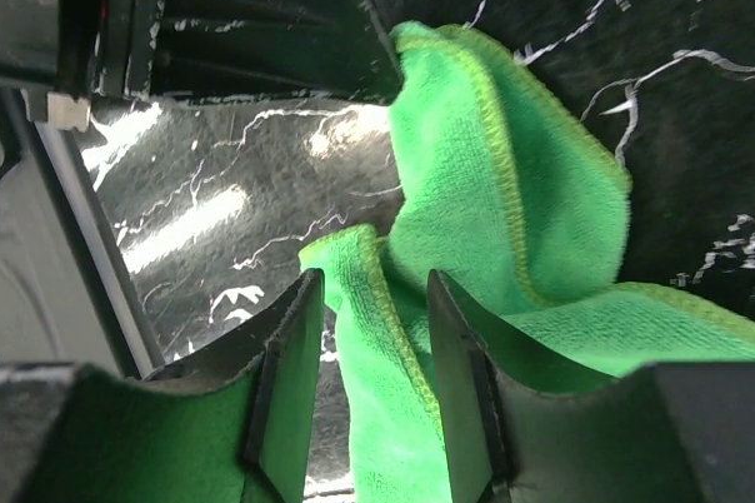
- the green towel at [515, 208] lateral side relative to the gripper: right
- the green towel at [515, 208] offset from the fingertips along pointing direction: 15 millimetres
